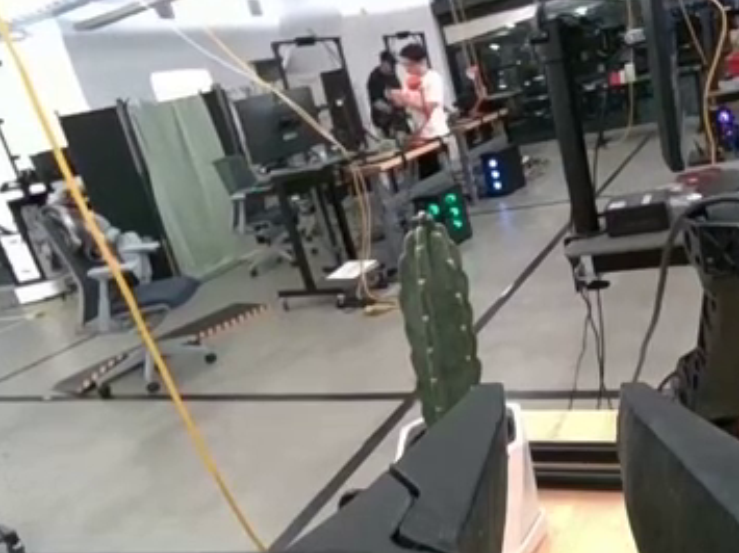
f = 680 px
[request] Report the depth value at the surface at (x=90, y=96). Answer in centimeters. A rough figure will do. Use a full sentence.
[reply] Looking through the camera, the surface at (x=90, y=96) is about 542 cm away.
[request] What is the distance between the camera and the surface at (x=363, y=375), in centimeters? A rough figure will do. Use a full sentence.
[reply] The surface at (x=363, y=375) appears at a camera distance of 331 cm.
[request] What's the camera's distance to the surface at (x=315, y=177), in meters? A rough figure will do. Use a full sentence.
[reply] Looking through the camera, the surface at (x=315, y=177) is about 4.57 m away.
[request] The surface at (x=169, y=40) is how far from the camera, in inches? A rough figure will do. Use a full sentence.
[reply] The camera is separated from the surface at (x=169, y=40) by 217 in.
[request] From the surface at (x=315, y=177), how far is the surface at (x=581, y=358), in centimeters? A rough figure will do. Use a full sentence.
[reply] In the real scene, the surface at (x=315, y=177) and the surface at (x=581, y=358) are separated by 238 cm, point to point.
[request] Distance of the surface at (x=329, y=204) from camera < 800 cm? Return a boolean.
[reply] True
